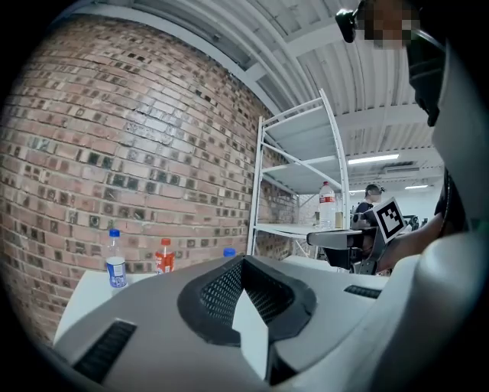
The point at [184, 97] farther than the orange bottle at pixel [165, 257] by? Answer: Just about 23.1 centimetres.
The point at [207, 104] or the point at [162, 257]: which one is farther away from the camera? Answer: The point at [207, 104].
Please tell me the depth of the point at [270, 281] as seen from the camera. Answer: Its depth is about 6.9 centimetres.
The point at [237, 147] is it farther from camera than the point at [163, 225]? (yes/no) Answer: yes
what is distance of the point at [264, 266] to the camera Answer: It's roughly 8.6 centimetres from the lens.
